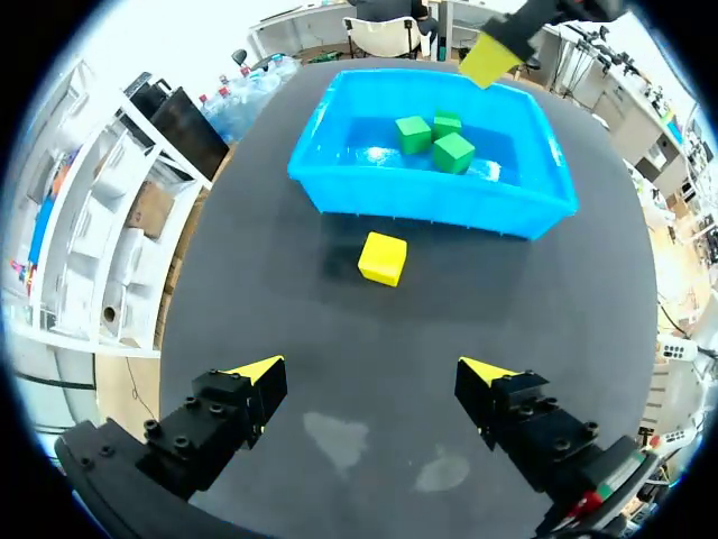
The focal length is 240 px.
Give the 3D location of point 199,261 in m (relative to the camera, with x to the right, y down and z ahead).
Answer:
(-0.213, -0.017, 0.238)

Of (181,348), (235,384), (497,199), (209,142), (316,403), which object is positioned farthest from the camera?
(209,142)

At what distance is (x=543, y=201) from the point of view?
5.12 inches

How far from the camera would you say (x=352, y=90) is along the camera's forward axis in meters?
0.220

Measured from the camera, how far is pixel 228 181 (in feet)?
0.882

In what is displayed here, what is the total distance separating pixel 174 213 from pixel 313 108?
53.36 inches

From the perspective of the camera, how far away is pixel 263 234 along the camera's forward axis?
9.24 inches

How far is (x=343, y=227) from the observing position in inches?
8.83

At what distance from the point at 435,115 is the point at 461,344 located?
0.234 metres

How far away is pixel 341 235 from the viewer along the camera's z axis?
222 mm

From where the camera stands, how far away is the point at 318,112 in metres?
0.179

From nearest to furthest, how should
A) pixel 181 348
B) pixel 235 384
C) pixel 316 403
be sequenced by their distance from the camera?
1. pixel 235 384
2. pixel 316 403
3. pixel 181 348

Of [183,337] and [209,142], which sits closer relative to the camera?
[183,337]

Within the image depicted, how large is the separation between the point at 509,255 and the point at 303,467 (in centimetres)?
28.4

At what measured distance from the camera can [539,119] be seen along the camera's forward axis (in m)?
0.155

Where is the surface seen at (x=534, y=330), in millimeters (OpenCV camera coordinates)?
(151, 51, 174)

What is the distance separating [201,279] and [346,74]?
29.5cm

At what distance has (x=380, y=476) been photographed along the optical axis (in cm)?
15.4

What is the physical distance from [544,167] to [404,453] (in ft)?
0.943

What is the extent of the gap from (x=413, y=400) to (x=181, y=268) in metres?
0.315

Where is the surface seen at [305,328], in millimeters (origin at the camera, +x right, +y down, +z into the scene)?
(-57, 48, 201)

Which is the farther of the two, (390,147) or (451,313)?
(390,147)

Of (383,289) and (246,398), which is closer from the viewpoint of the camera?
(246,398)
